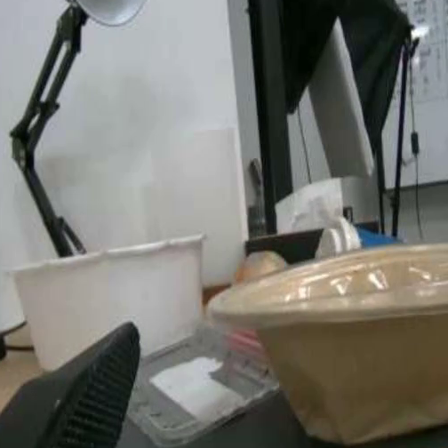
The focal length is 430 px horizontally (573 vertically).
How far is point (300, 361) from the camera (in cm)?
20.6
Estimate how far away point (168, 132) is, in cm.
79.8
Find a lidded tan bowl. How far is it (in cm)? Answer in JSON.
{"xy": [387, 340], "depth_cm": 19.6}
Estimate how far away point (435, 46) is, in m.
2.62
